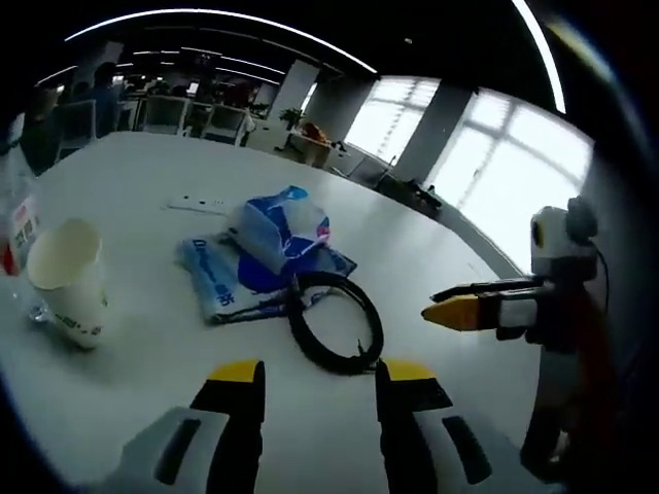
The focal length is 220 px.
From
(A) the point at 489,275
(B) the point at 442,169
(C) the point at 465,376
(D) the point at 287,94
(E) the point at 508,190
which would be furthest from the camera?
(D) the point at 287,94

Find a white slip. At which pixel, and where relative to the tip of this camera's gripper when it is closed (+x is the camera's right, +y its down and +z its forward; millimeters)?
[200, 205], offset (-211, -144, 191)

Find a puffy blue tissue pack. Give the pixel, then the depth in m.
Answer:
(282,225), 0.247 m

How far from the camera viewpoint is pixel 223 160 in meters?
0.545

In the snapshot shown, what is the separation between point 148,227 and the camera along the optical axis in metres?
0.221

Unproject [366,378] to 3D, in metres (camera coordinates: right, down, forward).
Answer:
(0.041, 0.125, 0.204)

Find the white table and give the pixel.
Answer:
[143,165]

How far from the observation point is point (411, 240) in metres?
0.688

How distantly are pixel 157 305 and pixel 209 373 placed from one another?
8.4 cm

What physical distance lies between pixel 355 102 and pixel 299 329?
5.101m

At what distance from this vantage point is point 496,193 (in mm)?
1668

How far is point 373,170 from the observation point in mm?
2488

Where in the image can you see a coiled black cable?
(335, 320)

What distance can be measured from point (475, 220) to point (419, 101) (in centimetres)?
227.8

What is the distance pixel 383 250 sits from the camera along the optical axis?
0.495m

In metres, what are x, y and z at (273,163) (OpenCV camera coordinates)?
(-0.195, -0.354, 0.720)

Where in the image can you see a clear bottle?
(15, 232)

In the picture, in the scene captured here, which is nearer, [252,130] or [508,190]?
[508,190]

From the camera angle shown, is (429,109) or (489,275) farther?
(429,109)

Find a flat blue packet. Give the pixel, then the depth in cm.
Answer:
(215, 280), 20.1 cm

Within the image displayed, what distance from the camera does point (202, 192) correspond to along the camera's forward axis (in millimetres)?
347

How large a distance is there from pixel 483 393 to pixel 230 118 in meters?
2.934

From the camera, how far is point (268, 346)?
0.621 feet
